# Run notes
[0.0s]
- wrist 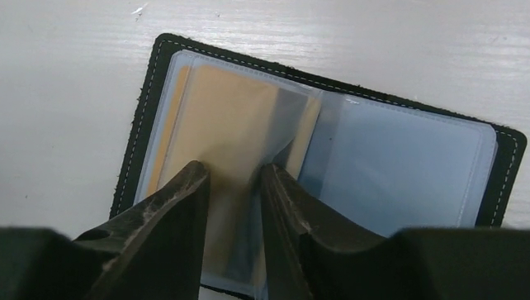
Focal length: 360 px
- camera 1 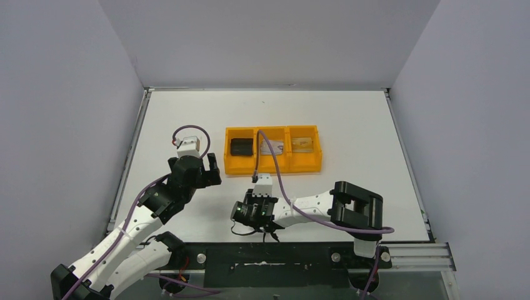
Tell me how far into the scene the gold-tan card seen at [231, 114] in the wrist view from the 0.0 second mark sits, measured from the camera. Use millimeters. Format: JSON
{"result_mm": 152}
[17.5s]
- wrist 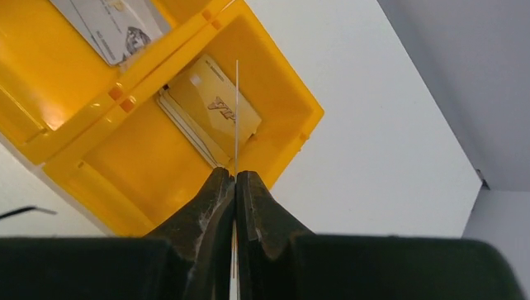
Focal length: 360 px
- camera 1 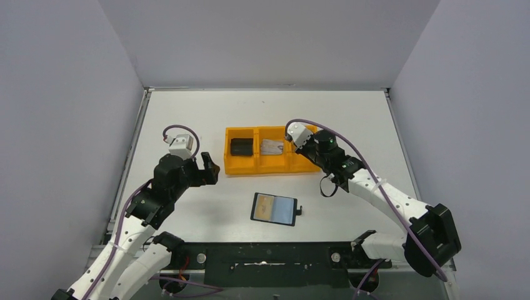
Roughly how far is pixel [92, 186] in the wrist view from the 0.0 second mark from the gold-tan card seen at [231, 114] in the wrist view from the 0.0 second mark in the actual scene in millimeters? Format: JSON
{"result_mm": 76}
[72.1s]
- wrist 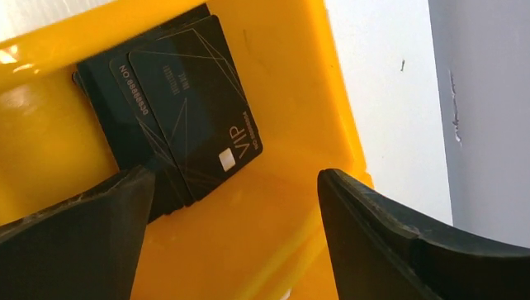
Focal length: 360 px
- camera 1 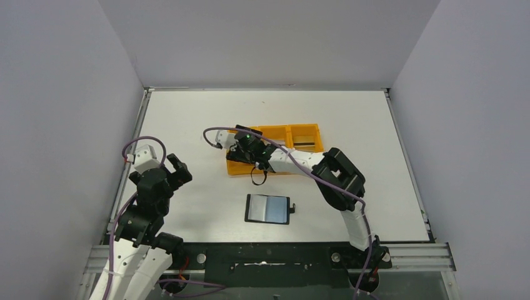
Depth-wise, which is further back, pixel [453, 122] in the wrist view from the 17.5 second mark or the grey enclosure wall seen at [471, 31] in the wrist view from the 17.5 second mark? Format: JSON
{"result": "pixel [453, 122] in the wrist view from the 17.5 second mark"}
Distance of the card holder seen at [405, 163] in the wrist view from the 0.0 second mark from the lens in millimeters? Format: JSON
{"result_mm": 153}
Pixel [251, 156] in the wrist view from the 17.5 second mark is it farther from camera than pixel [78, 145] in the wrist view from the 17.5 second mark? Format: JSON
{"result": true}
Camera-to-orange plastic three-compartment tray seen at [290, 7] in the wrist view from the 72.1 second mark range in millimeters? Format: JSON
{"result_mm": 144}
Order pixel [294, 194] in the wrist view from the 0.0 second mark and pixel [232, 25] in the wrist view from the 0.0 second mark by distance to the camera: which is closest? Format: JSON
{"result": "pixel [294, 194] in the wrist view from the 0.0 second mark"}
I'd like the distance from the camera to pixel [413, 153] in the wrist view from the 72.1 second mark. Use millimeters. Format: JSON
{"result_mm": 402}
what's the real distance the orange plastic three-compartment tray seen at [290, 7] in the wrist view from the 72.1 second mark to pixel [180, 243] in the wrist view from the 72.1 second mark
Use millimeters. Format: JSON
{"result_mm": 118}
